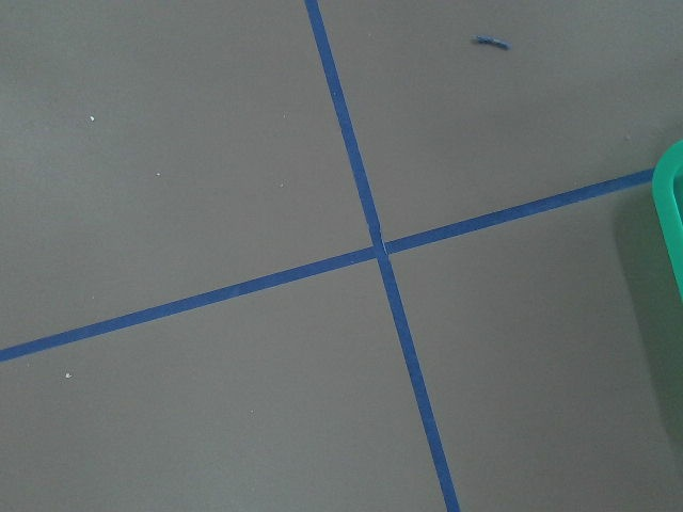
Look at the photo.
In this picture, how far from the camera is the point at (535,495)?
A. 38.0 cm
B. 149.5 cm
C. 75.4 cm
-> A
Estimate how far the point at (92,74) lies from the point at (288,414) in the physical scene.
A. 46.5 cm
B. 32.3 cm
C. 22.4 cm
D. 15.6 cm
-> B
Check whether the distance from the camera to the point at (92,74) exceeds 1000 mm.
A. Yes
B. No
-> B
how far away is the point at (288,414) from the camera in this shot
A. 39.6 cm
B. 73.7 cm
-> A
